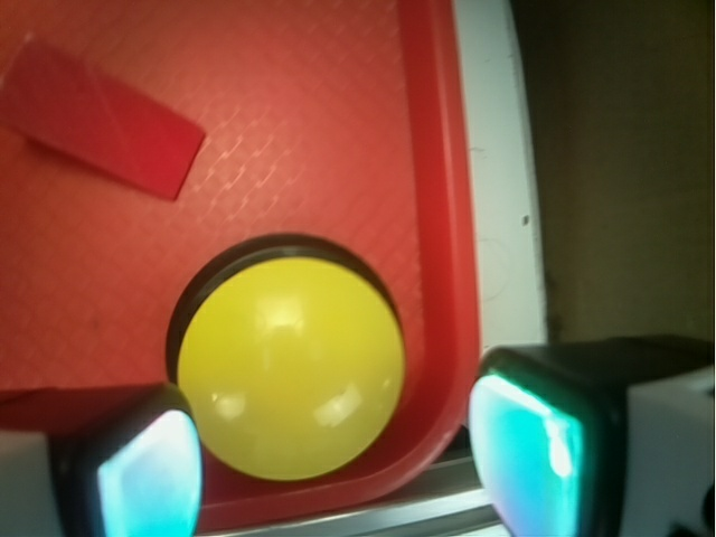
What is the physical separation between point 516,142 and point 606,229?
0.181ft

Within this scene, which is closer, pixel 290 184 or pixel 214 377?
pixel 214 377

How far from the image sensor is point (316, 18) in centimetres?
14.7

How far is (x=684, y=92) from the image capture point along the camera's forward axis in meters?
0.114

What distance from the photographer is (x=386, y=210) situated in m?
0.154

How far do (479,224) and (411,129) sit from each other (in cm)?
5.1

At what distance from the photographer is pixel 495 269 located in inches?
6.50

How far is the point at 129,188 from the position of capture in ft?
0.438

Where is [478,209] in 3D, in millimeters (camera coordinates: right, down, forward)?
(62, -29, 164)

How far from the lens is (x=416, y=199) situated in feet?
0.511

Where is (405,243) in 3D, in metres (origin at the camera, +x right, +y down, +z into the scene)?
(0.028, -0.013, 0.155)

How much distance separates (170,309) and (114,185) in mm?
50

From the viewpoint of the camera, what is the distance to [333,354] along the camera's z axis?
114 mm

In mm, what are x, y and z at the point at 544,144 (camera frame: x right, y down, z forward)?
(95, -60, 166)

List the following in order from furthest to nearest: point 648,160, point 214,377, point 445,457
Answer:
1. point 445,457
2. point 648,160
3. point 214,377

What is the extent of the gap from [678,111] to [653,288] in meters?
0.065

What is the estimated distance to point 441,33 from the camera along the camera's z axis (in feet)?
0.463

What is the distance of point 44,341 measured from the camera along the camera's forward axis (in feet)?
0.424

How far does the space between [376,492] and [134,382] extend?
0.339 ft

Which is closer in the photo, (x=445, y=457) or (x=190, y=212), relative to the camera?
(x=190, y=212)

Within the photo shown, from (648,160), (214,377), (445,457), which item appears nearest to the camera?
(214,377)

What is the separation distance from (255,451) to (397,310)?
2.99 inches

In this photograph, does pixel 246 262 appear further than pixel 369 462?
No
